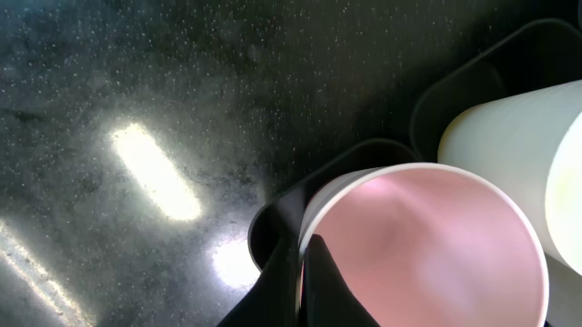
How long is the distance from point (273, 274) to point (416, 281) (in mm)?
84

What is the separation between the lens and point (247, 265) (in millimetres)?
179

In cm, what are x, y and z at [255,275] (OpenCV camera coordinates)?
(-1.8, 6.9, 18.1)

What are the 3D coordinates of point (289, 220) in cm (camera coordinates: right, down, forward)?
(0.2, 3.3, 17.4)

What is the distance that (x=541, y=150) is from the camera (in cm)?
10.4

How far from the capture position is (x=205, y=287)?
179mm

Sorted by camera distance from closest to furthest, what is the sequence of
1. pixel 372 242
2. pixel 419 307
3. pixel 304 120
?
1. pixel 419 307
2. pixel 372 242
3. pixel 304 120

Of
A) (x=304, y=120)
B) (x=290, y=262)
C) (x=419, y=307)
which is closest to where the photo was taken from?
(x=290, y=262)

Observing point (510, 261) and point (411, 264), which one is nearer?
point (510, 261)

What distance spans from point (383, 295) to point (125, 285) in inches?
5.76

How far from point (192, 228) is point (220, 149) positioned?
0.163ft

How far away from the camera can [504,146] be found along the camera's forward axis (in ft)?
0.397

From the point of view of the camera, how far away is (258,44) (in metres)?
0.164

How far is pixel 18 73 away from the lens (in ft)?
0.506

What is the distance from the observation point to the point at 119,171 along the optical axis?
0.166 meters

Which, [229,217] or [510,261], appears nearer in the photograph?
[510,261]

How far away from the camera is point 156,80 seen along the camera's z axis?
0.531 feet

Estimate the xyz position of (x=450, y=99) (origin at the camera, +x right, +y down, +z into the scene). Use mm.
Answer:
(99, -39, 176)

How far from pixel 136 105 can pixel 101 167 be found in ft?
0.133

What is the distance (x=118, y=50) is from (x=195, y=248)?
119mm

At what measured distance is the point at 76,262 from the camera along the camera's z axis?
0.557 feet

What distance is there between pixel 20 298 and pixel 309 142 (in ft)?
0.625

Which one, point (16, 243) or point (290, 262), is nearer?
point (290, 262)
